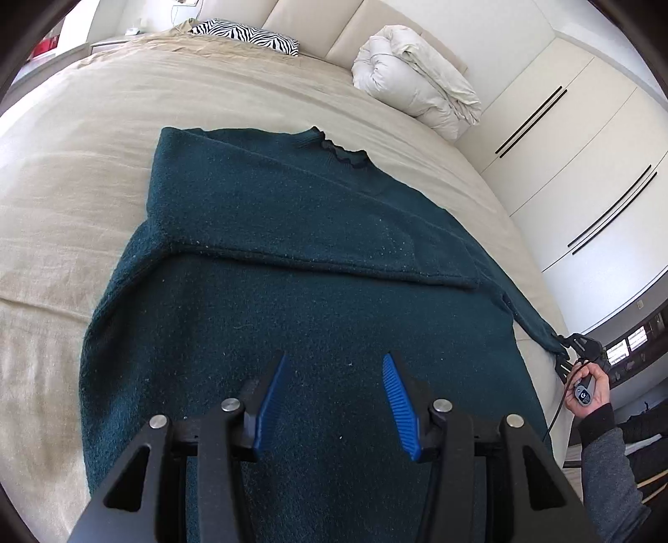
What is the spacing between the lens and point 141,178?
0.503 ft

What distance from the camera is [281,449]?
113mm

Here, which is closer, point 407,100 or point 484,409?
point 484,409

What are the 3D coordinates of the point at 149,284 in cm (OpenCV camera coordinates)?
(-10.7, -0.1, 12.1)

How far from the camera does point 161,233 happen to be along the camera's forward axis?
13.8 cm

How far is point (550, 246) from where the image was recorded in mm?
1141

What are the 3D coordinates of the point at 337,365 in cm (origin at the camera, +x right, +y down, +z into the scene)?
(0.3, 5.0, 15.9)

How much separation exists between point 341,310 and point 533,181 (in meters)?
1.875

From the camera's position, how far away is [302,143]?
0.938 ft

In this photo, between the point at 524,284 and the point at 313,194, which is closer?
the point at 313,194

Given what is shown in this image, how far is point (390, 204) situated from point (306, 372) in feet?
0.831

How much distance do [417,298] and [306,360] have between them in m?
0.135

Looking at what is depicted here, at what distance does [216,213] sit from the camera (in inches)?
6.76

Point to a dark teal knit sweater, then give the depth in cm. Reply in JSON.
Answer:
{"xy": [301, 259], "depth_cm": 19.0}

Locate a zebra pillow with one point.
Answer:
(246, 35)

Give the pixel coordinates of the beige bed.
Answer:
(84, 125)

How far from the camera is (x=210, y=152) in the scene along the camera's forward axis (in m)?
0.202

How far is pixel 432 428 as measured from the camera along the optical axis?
0.068 meters

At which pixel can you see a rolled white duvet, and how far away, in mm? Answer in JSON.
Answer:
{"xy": [417, 79], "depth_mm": 801}

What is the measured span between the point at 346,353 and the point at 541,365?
0.442 meters

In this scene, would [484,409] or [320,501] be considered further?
[484,409]
